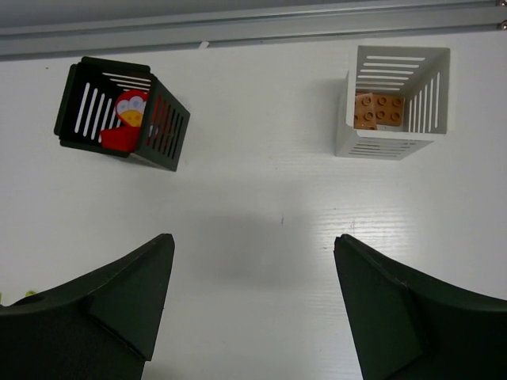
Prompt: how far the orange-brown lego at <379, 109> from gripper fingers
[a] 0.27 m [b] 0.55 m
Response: a

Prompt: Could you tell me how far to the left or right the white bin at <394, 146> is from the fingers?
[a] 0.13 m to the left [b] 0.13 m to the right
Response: b

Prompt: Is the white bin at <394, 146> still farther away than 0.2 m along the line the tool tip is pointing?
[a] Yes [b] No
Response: b

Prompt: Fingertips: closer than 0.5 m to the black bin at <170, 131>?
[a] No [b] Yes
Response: b

